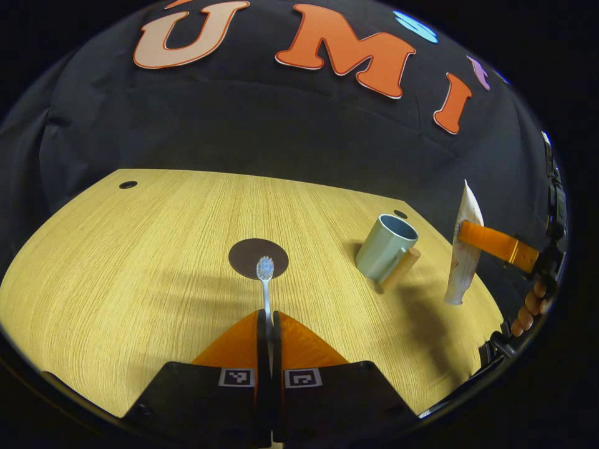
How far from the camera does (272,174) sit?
0.581 metres

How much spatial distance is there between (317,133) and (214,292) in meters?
0.498

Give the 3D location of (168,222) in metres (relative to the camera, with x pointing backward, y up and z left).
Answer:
(-0.297, 0.006, 0.228)

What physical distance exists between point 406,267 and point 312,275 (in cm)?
13.4

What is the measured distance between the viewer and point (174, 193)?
38.5 cm

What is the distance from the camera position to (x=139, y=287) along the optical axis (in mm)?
173

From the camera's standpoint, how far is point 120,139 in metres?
0.340

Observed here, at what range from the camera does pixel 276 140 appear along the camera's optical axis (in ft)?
1.611

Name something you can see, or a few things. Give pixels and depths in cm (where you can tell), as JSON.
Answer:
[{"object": "toothpaste", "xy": [463, 249]}, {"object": "coaster", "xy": [253, 257], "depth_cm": 28.3}, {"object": "desktop", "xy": [119, 262], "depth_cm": 18.7}, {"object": "cup", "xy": [387, 246], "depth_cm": 26.4}]

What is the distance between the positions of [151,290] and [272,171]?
0.487m

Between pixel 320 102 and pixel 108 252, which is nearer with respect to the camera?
pixel 108 252

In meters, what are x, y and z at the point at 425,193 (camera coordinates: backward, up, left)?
(-0.648, 0.136, -0.488)

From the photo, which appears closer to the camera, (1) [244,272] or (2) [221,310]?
(2) [221,310]

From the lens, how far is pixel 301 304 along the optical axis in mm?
231

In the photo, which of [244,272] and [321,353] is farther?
[244,272]

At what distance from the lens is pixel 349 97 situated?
42.4 cm

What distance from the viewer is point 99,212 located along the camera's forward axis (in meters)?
0.251

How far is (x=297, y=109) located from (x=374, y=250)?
0.417 meters
